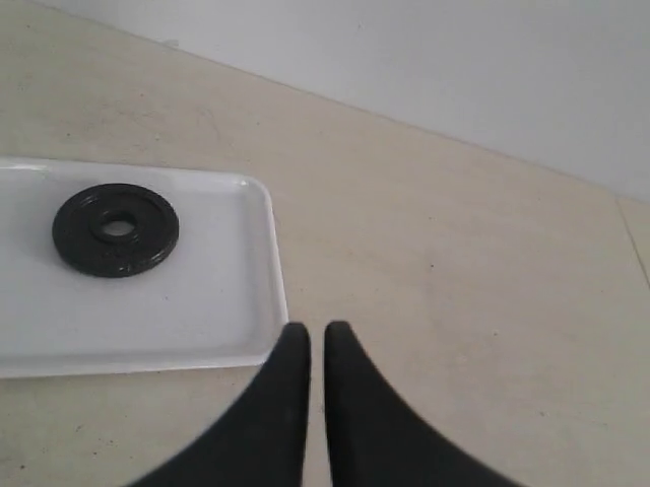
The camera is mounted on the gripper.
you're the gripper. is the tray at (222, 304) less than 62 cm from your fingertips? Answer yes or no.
yes
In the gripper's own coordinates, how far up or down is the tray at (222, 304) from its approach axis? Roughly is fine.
down by 5 in
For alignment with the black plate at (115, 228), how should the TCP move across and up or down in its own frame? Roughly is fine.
left by 6 in; down by 3 in
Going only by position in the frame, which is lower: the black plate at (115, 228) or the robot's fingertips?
the robot's fingertips
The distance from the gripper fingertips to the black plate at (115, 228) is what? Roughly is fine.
~13 in
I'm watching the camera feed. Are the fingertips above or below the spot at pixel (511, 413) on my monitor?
above
